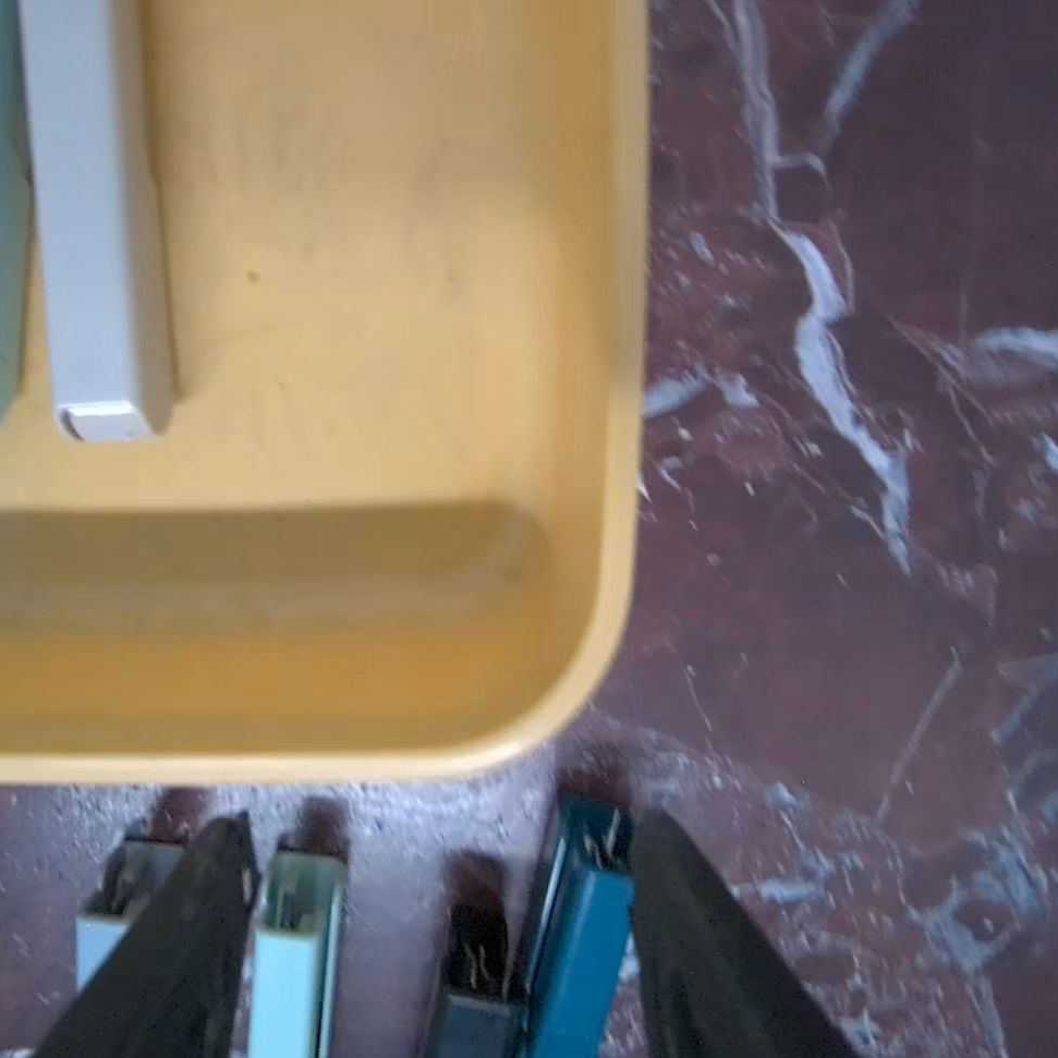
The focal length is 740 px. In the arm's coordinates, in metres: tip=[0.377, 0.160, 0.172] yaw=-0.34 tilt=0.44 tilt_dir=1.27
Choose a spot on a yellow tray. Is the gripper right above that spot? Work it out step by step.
Yellow tray: pixel (311, 591)
Spot straight below the gripper: (448, 583)
Offset right in the image: about -0.047 m
Offset up in the image: about -0.004 m
Image right, in the arm's axes = (cos(yaw), sin(yaw)) = (cos(-0.34), sin(-0.34)) = (0.943, -0.333)
Image up, in the arm's axes = (-sin(yaw), cos(yaw)) = (0.333, 0.943)
Move = offset right * image right + offset up * image up = -0.047 * (0.943, -0.333) + (-0.004) * (0.333, 0.943) = (-0.046, 0.012) m
Target = tip + move = (0.377, 0.160) + (-0.046, 0.012) = (0.331, 0.172) m
Length of the move = sqrt((-0.046)^2 + 0.012^2) = 0.048 m
Lined up (within 0.02 m)? 0.048 >= 0.02, so no
